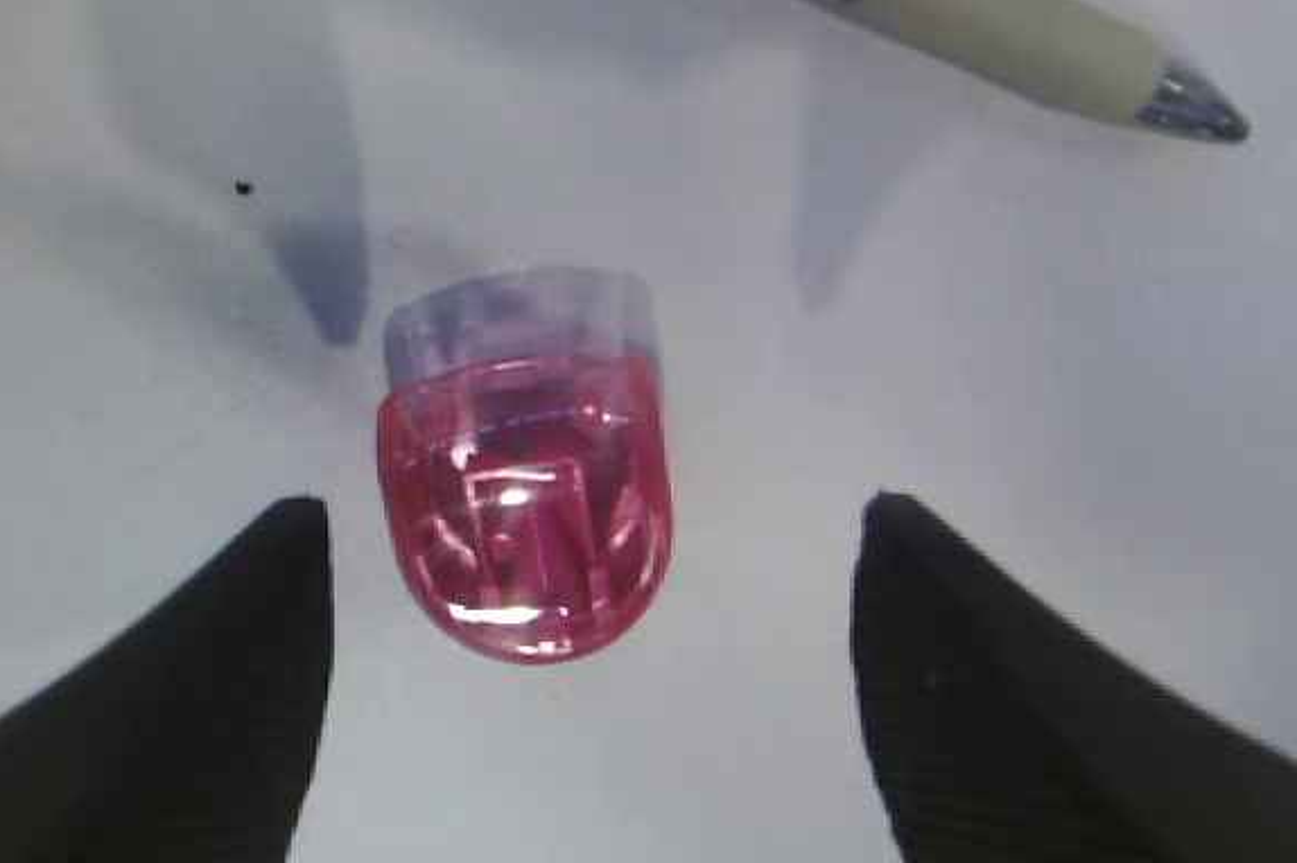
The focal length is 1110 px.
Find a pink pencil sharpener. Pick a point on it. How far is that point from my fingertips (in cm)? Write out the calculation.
Where the fingertips would meet: pixel (596, 576), depth ≈ 12.0 cm
Pink pencil sharpener: pixel (520, 434), depth ≈ 13.9 cm
Ahead = object depth - fingertip depth = 13.9 - 12.0 = 1.9 cm
Right of the fingertips ≈ -0.9 cm
Down from the fingertips ≈ -1.3 cm
Distance = sqrt(ahead^2 + right^2 + down^2) = sqrt(1.9^2 + (-0.9)^2 + (-1.3)^2) = 2.5 cm
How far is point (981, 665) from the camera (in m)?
0.089
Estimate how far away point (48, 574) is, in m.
0.158
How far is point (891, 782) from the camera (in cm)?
11.0
